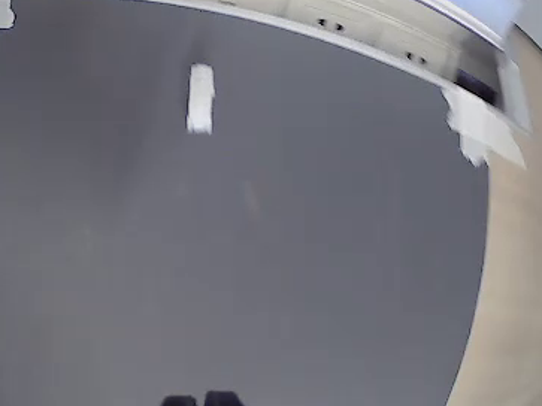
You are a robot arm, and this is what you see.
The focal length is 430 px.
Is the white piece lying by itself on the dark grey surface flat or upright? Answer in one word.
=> Flat
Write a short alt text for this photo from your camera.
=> A blurry view of a broad dark grey surface with a small white piece on it and a pale cream structure along the top right.
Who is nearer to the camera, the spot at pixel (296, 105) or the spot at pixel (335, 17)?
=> Going with the spot at pixel (296, 105).
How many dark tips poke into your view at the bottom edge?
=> Two dark tips poke into view at the bottom edge.
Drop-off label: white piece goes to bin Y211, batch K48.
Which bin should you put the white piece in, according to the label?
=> The label says the white piece goes to bin Y211.
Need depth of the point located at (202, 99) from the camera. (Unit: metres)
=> It's 0.198 m away.
